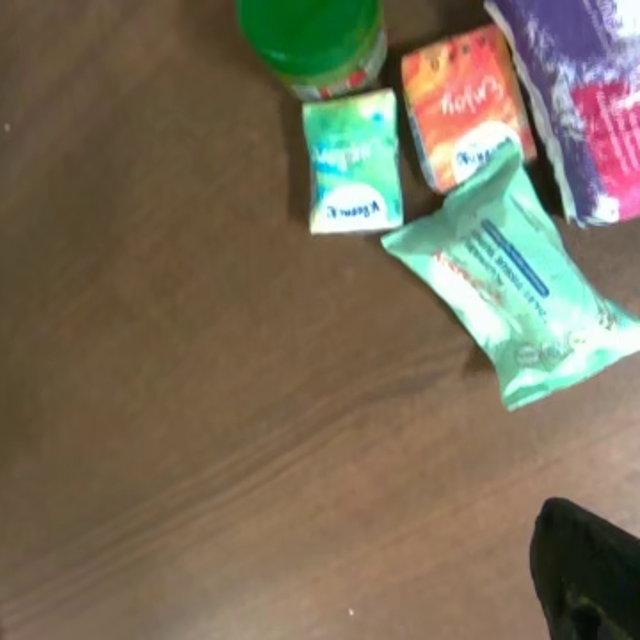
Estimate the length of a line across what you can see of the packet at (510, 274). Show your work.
Real span ≈ 11.9 cm
Opposite edges: (450, 195), (588, 376)
Span in pixels = √((588 - 450)² + (376 - 195)²) = 228 px
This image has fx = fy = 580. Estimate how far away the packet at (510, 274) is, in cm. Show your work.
Distance = focal length · real span / span in pixels = 580 · 11.9 / 228 = 30.3 cm
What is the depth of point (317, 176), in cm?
32.9
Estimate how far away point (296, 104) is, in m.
0.36
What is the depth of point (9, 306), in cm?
44.4
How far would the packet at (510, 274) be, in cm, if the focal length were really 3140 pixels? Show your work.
Distance = focal length · real span / span in pixels = 3140 · 11.9 / 228 = 163.9 cm
